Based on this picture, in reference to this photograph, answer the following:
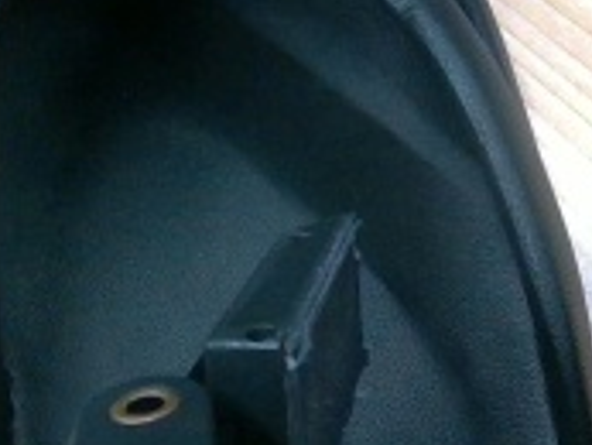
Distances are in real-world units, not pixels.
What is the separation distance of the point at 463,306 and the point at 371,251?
25 mm

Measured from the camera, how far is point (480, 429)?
0.122 metres

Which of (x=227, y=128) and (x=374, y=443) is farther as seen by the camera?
(x=227, y=128)

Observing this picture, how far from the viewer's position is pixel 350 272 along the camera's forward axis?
0.097 meters

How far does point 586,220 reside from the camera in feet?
0.518

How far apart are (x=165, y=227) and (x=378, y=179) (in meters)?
0.046

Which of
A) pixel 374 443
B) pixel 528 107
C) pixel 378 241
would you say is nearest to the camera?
pixel 374 443

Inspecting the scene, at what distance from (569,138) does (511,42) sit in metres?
0.033

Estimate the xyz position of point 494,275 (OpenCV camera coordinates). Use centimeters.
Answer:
(3.7, 1.0, 13.5)

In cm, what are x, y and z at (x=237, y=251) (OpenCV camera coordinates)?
(-1.1, 0.6, 16.0)

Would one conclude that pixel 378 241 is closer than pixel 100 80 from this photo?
Yes

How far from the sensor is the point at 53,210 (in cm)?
16.8

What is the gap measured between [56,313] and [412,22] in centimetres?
9.2

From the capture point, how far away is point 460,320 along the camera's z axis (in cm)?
13.7

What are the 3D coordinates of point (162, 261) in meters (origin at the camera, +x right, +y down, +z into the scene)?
(-0.026, 0.008, 0.160)

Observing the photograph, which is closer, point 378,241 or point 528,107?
point 378,241

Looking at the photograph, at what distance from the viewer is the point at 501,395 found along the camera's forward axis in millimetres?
123

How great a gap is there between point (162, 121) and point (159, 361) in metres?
0.060

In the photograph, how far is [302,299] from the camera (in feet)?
0.264

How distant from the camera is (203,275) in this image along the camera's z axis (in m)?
0.157

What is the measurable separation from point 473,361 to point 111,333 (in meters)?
0.068

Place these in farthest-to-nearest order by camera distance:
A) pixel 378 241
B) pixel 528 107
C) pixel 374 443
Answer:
1. pixel 528 107
2. pixel 378 241
3. pixel 374 443

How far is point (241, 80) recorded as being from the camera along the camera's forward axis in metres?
0.178
